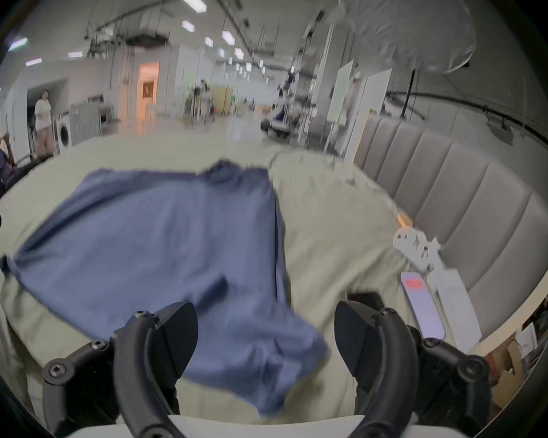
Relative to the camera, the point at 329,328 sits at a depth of 20.7 cm.
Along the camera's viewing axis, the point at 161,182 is 41.9 cm out.
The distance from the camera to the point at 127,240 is 24.4 cm.
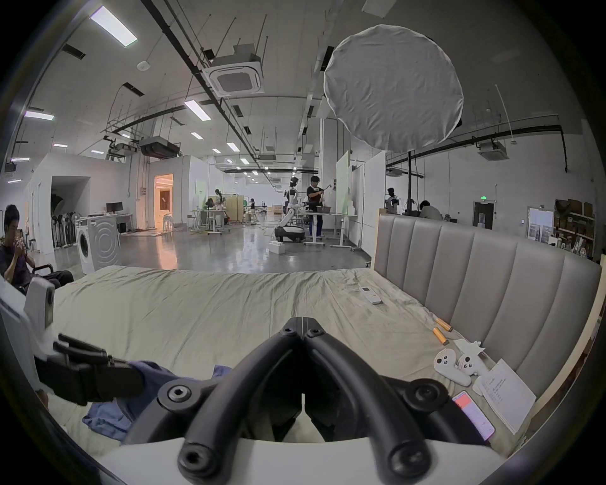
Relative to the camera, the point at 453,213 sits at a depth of 563.2 cm.
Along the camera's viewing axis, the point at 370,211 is 300.5 cm out.
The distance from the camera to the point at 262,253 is 329.5 cm.
